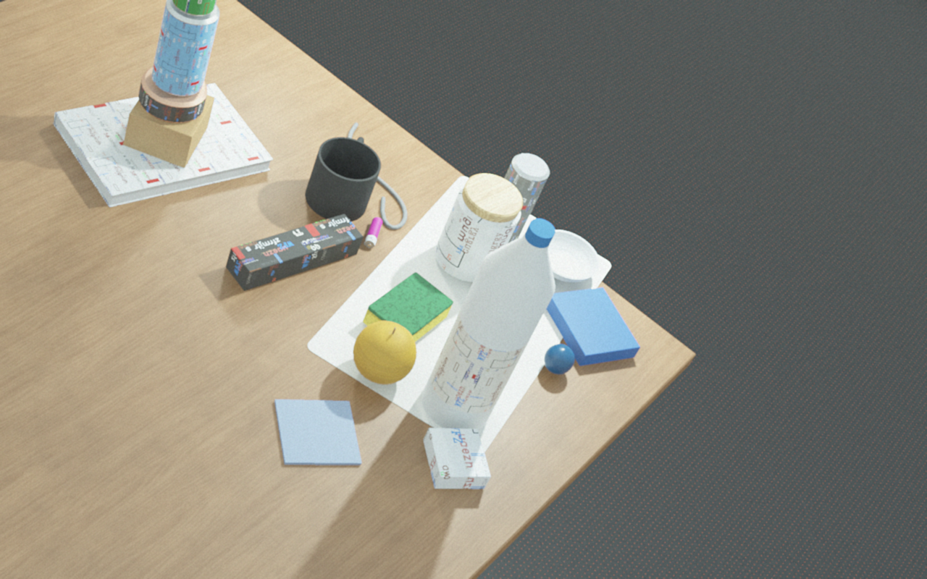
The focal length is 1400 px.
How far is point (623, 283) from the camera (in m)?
3.202
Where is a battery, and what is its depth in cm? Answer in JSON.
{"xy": [373, 232], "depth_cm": 187.5}
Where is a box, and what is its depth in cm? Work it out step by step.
Position in the image: (293, 252)
Edges: (229, 272), (358, 230)
Span in pixels = sqrt((358 - 229)**2 + (272 - 230)**2) = 136 px
Actual span ~ 18.4 cm
Distance = focal length * actual span / span in pixels = 1400 * 18.4 / 136 = 189.4 cm
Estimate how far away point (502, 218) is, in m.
1.805
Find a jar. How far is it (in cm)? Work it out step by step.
Position in the image: (478, 224)
Edges: (454, 277), (502, 178)
Span in pixels = sqrt((502 - 454)**2 + (277 - 178)**2) = 110 px
Actual span ~ 14.7 cm
Distance = focal length * actual span / span in pixels = 1400 * 14.7 / 110 = 187.1 cm
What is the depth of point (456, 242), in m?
1.842
